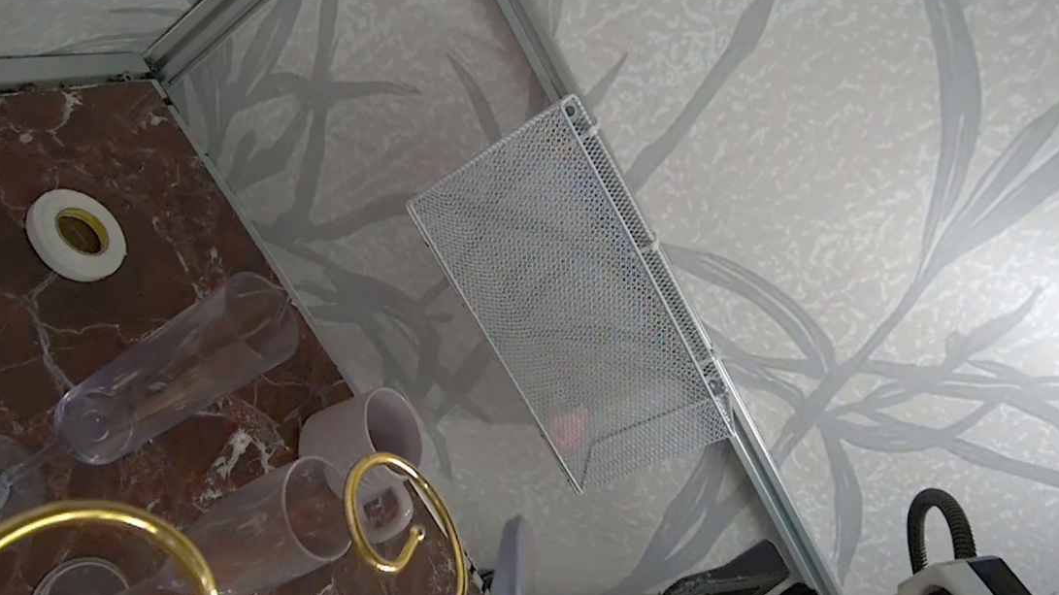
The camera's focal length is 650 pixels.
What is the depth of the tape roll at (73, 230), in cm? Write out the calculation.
Physical span ≈ 6.8 cm
Opposite edges: (47, 264), (104, 206)
Span in pixels = sqrt((104 - 47)^2 + (264 - 206)^2) = 81 px
Depth = focal length * physical span / span in pixels = 650 * 6.8 / 81 = 54.6 cm
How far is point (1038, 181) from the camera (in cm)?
61.7
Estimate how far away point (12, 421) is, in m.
0.435
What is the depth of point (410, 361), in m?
0.826
